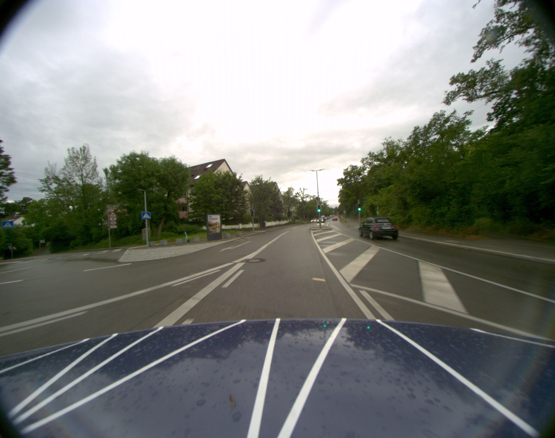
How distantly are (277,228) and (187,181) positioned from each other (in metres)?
16.8

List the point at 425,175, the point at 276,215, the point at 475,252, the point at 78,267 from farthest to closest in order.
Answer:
the point at 276,215, the point at 425,175, the point at 78,267, the point at 475,252

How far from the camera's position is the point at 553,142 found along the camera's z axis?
31.8 ft

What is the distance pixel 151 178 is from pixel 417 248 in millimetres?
23869

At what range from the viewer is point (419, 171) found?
13.9m

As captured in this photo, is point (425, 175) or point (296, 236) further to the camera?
point (296, 236)

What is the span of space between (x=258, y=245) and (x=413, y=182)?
494 inches

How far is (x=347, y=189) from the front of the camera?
68.2m

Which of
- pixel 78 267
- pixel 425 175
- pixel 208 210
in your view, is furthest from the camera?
pixel 208 210

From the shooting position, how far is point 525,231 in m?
11.7

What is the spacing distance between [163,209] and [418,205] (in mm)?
26418

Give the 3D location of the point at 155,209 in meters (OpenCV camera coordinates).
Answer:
(-14.27, -1.29, 22.51)

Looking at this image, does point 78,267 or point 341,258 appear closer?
point 341,258

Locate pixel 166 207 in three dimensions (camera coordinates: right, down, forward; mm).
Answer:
(-13296, -1602, 23073)

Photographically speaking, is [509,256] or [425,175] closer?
[509,256]

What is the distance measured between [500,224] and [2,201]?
4258cm

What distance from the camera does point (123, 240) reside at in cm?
2608

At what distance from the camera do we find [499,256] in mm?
7033

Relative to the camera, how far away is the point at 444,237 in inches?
510

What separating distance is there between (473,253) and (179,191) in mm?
25079

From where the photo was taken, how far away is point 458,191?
39.3ft

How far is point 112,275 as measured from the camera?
23.5ft

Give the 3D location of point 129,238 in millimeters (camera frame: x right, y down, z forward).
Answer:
(-19975, 2349, 26016)
